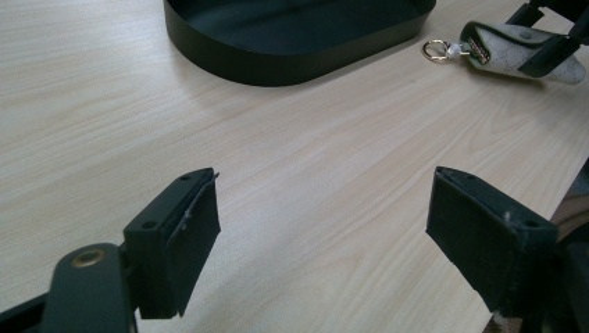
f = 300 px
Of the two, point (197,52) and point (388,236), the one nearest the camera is point (388,236).
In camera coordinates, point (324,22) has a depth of twenty-nine centimetres.
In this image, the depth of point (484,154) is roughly twenty-four centimetres.
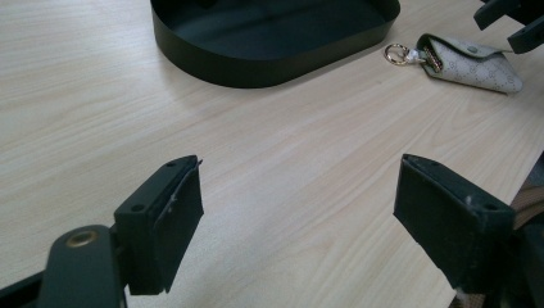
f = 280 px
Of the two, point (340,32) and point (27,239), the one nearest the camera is point (27,239).
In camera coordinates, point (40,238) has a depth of fourteen centimetres.
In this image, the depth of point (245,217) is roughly seventeen centimetres.
